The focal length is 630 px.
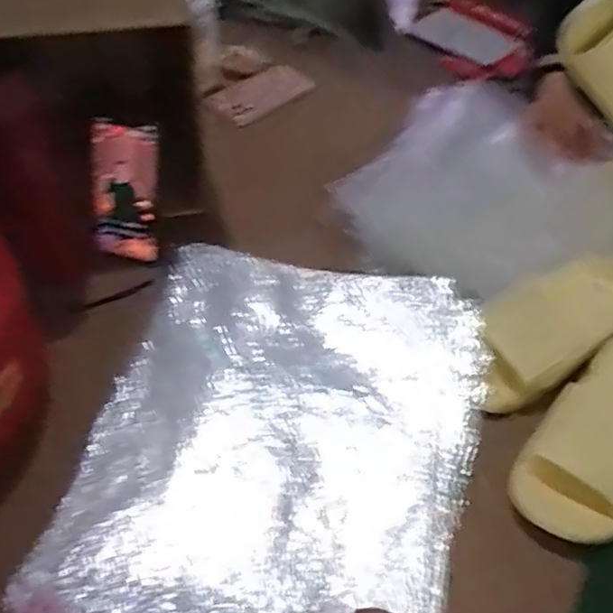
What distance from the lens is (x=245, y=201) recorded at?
0.829m

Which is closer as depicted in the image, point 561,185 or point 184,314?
point 184,314

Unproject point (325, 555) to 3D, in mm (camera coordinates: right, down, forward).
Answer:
(16, 204, 519)

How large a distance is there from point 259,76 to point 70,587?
0.785 meters

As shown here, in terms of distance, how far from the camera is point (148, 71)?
2.035 feet

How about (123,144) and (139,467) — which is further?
(123,144)

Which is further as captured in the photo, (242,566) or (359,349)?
(359,349)

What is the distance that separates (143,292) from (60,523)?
266mm

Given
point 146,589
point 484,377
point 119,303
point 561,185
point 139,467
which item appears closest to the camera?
point 146,589

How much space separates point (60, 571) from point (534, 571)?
387 millimetres

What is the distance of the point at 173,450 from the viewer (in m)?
0.567

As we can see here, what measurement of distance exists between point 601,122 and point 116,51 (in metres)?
0.732

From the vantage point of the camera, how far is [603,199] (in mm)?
846

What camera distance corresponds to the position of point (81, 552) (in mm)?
503

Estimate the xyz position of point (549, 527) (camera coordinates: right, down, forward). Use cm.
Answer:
(21.3, 19.4, 55.6)

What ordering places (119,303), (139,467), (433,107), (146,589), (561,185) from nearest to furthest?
(146,589)
(139,467)
(119,303)
(561,185)
(433,107)

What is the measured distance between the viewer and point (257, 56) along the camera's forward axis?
38.80 inches

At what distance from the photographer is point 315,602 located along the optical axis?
49.2cm

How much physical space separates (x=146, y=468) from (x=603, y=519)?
15.88 inches

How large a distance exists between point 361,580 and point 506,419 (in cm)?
22.6

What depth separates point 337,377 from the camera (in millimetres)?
634

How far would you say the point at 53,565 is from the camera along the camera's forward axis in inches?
19.51

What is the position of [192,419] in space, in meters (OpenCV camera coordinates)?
(-0.106, 0.105, 0.591)
